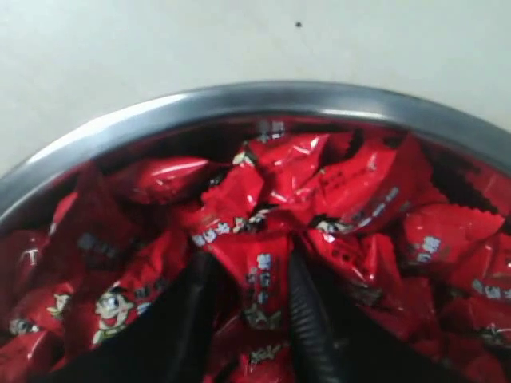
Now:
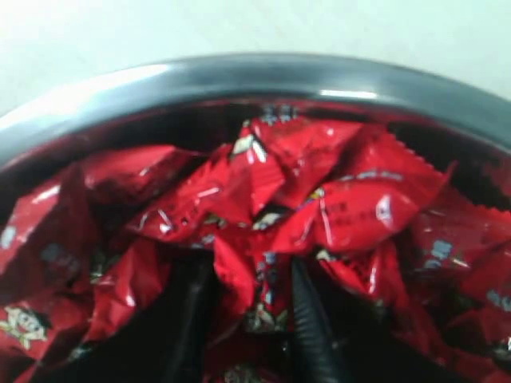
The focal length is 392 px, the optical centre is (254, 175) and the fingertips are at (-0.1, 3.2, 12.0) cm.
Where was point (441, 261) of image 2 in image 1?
[431, 254]
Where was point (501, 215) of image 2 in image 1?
[482, 215]
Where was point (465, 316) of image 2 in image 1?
[455, 304]
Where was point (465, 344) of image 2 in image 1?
[455, 330]
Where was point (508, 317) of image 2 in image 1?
[491, 304]
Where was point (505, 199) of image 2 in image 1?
[486, 202]
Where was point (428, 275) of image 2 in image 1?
[420, 267]
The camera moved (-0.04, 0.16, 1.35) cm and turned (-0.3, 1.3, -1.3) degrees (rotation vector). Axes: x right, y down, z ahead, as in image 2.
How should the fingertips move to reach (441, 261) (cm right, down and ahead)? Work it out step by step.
In image 1: (431, 254)
Lens distortion: small
Without the rotation = (431, 254) rotated by (0.3, -1.3, 1.3) degrees = (418, 255)
Shift in x = 418 − 441 = -23 px
Pixels from centre = 418 − 254 = 164 px
Depth = (focal length × move right − pixels from centre × move ahead) ÷ shift = (392 × (-0.04) − 164 × 1.35) ÷ (-23) = (-15.68 − 221.4) ÷ (-23) = -237.08 ÷ (-23) = 10.3 cm
Right of the camera = (x − centre x) × depth ÷ focal length = (441 − 254) × 10.3 ÷ 392 = 4.9 cm
Down from the camera = (y − centre y) × depth ÷ focal length = (261 − 175) × 10.3 ÷ 392 = 2.3 cm
Offset = (right, down, depth) − fingertips = (4.9, 2.3, 10.3) − (-0.1, 3.2, 12.0) = (5.0, -0.9, -1.7) cm
If I closed now, would that point be between the fingertips? maybe
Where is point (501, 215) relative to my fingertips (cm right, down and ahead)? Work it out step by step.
In image 1: (482, 215)
Lens distortion: small
Without the rotation = (482, 215) rotated by (0.3, -1.3, 1.3) degrees = (469, 217)
Shift in x = 469 − 501 = -32 px
Pixels from centre = 469 − 254 = 215 px
Depth = (focal length × move right − pixels from centre × move ahead) ÷ shift = (392 × (-0.04) − 215 × 1.35) ÷ (-32) = (-15.68 − 290.25) ÷ (-32) = -305.93 ÷ (-32) = 9.6 cm
Right of the camera = (x − centre x) × depth ÷ focal length = (501 − 254) × 9.6 ÷ 392 = 6.0 cm
Down from the camera = (y − centre y) × depth ÷ focal length = (215 − 175) × 9.6 ÷ 392 = 1.0 cm
Offset = (right, down, depth) − fingertips = (6.0, 1.0, 9.6) − (-0.1, 3.2, 12.0) = (6.1, -2.2, -2.4) cm
If I closed now, would that point be between the fingertips? no
